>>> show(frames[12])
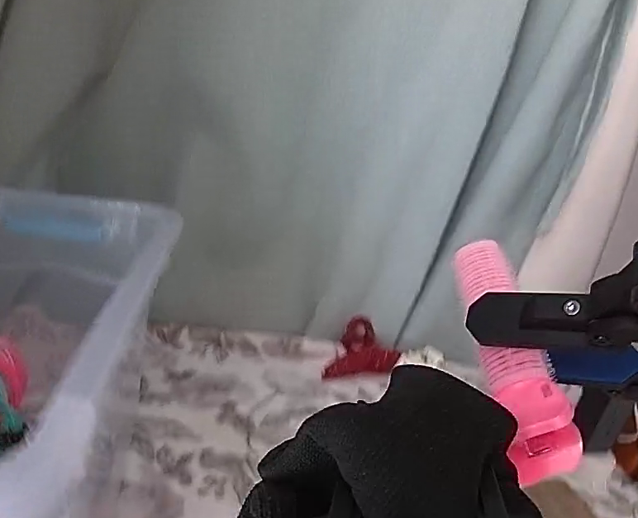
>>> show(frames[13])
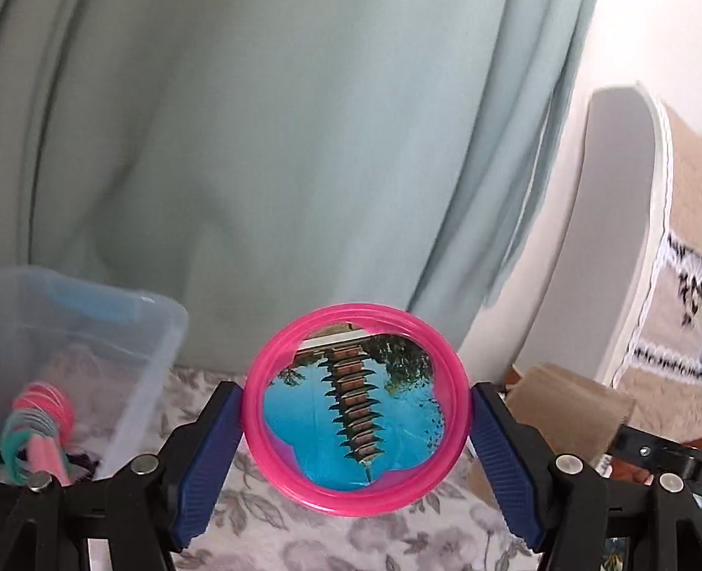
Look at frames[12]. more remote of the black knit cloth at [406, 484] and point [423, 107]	point [423, 107]
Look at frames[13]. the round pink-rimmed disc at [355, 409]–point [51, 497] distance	8.7 centimeters
